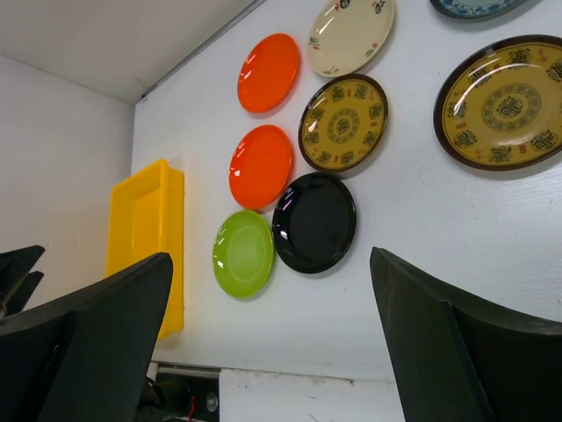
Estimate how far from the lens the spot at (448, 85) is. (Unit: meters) 0.415
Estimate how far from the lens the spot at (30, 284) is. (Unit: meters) 0.495
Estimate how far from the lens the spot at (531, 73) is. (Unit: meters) 0.367
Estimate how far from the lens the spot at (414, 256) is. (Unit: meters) 0.421
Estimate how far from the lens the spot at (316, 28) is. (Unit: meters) 0.574
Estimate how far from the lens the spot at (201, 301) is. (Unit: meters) 0.667
